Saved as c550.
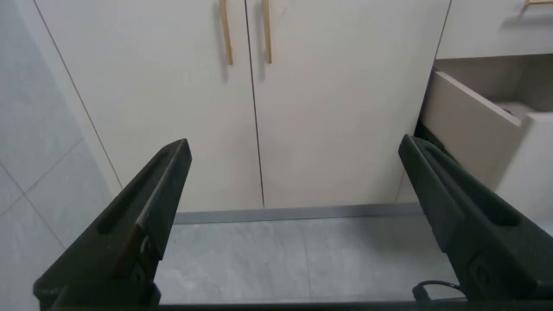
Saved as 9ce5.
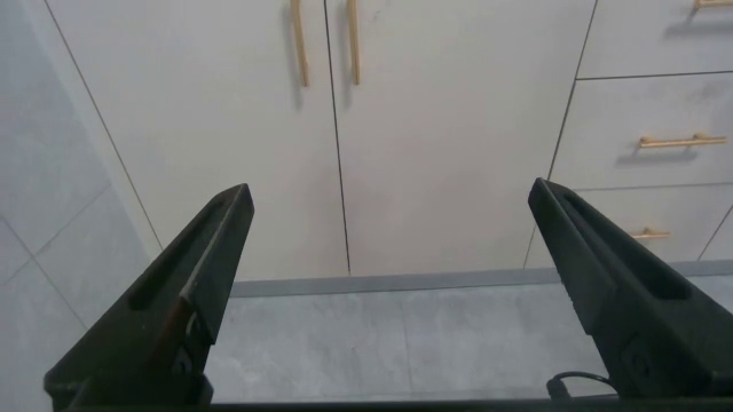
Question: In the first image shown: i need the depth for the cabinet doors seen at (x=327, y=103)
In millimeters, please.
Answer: Roughly 668mm

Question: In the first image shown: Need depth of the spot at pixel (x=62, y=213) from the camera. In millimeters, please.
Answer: Roughly 625mm

